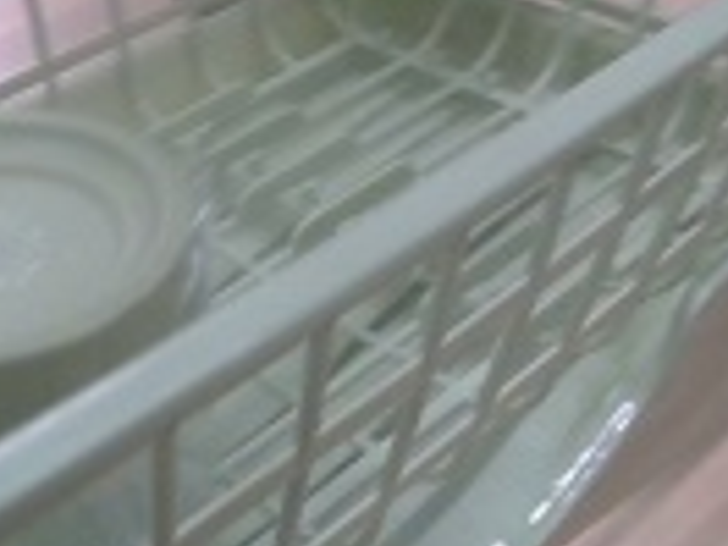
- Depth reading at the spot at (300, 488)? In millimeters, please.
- Approximately 198 mm.
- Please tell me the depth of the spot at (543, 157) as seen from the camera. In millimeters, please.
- About 180 mm from the camera.
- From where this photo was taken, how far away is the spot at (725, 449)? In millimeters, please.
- 347 mm, roughly.
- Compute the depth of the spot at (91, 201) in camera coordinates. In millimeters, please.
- Around 225 mm.
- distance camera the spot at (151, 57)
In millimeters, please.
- That's 403 mm.
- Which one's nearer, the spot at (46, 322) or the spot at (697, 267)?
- The closer one is the spot at (46, 322).
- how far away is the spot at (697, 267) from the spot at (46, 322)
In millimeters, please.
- My estimate is 190 mm.
